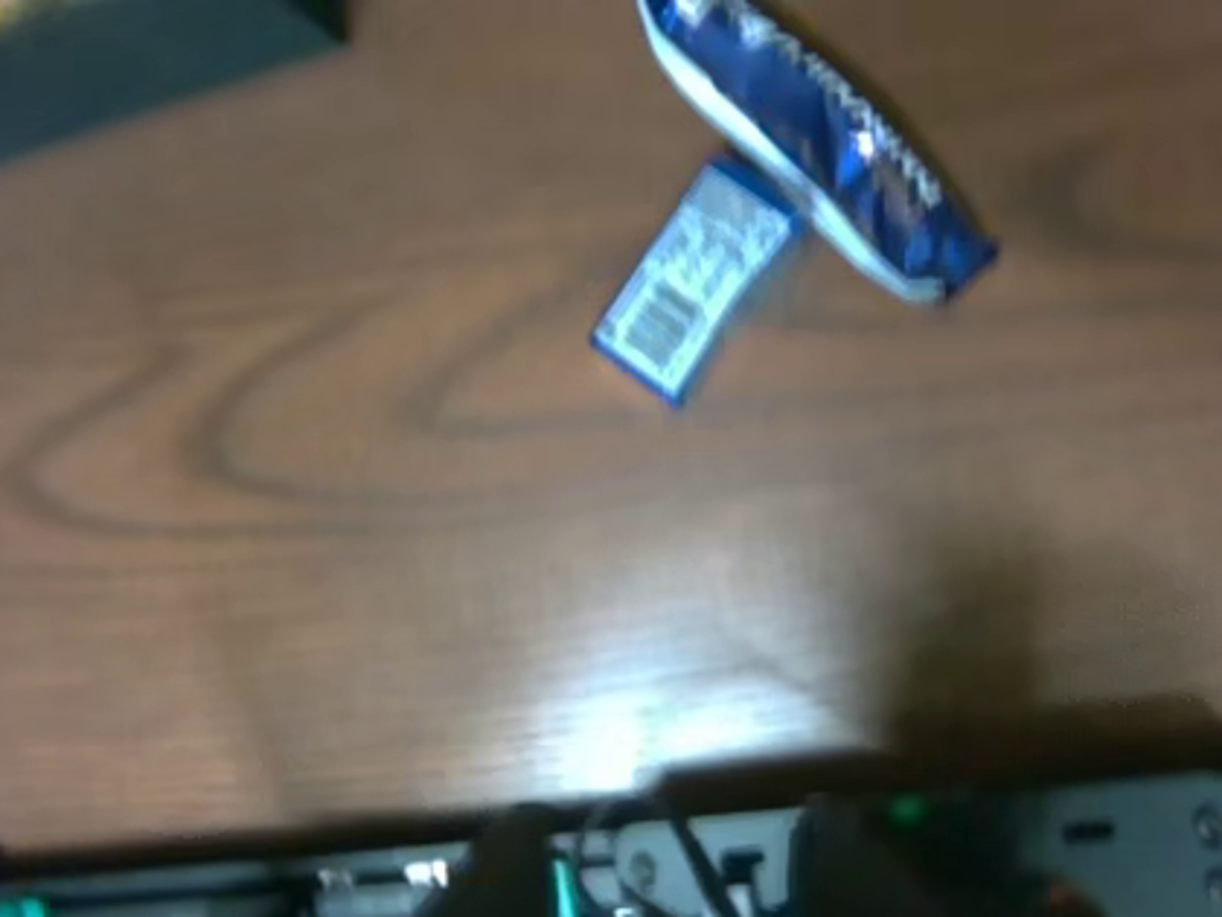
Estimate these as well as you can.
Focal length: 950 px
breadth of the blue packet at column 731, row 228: 3 centimetres
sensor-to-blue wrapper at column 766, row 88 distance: 30 centimetres
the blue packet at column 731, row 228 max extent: 8 centimetres
